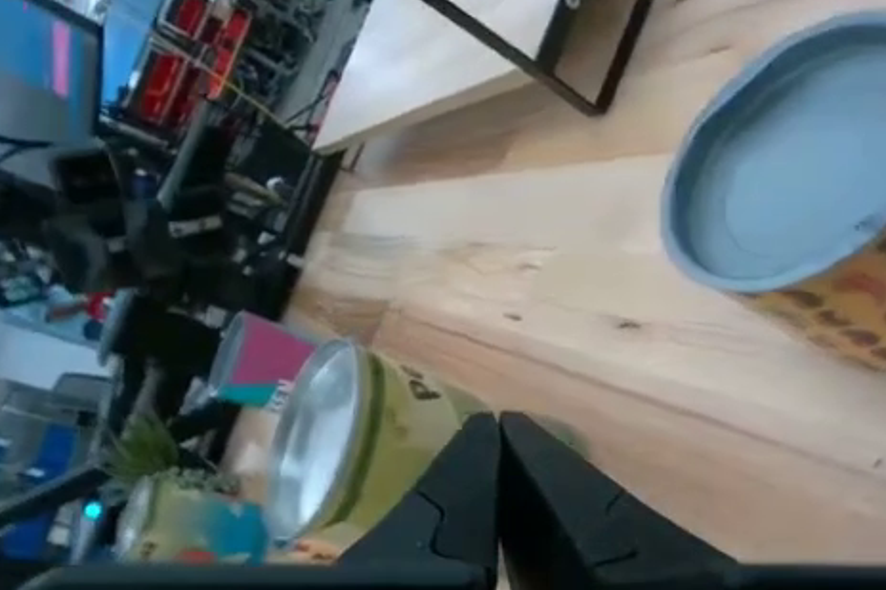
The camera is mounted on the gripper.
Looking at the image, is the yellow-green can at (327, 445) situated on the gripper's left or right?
left

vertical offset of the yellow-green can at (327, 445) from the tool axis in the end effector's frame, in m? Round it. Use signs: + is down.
0.04

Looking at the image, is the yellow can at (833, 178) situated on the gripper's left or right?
right

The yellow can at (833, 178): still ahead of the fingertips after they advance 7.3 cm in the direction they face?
No.

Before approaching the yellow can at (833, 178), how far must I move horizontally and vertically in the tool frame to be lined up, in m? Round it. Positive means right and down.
(0.07, -0.04)

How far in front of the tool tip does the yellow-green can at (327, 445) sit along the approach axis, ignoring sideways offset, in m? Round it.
0.07

